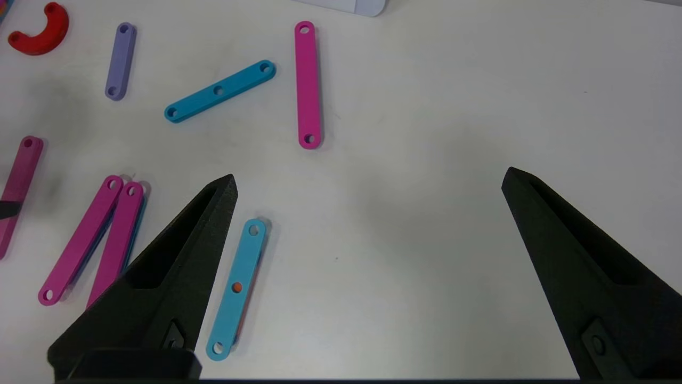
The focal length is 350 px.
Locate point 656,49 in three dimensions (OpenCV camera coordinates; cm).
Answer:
(27.9, -13.1, 30.7)

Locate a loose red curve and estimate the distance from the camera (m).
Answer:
(53, 36), 0.375 m

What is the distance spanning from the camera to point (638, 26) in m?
0.313

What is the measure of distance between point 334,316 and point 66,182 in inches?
11.75

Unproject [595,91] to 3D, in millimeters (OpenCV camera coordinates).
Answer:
(225, -93, 305)

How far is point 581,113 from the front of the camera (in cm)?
30.3

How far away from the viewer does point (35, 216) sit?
34.0 cm

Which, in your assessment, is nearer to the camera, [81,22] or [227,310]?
[227,310]

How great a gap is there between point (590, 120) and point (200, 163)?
357 millimetres

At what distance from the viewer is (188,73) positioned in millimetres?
354

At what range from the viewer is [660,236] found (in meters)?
0.276

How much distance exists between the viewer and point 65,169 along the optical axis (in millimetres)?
348

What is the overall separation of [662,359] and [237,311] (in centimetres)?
27.5

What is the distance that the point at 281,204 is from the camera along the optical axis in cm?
31.5

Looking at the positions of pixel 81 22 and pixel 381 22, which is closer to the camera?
pixel 381 22

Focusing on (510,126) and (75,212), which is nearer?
(510,126)

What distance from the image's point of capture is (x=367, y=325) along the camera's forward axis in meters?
0.286

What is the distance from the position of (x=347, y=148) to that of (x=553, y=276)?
0.237m
